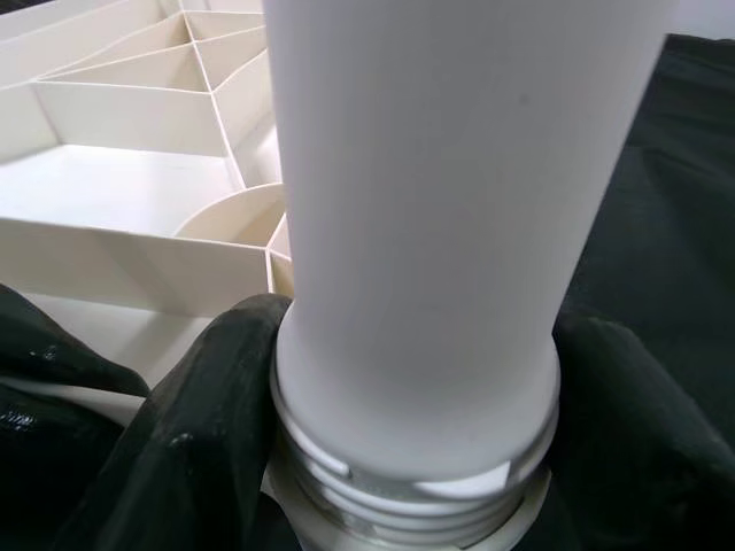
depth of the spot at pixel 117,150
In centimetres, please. 26.5 centimetres.
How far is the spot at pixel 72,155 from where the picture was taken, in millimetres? 259 millimetres.
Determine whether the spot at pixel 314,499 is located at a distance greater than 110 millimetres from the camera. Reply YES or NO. NO.
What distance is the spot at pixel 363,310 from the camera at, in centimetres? 5.4 centimetres.
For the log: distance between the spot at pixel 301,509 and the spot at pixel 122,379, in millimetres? 68 millimetres.
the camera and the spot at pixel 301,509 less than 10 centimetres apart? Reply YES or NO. YES.
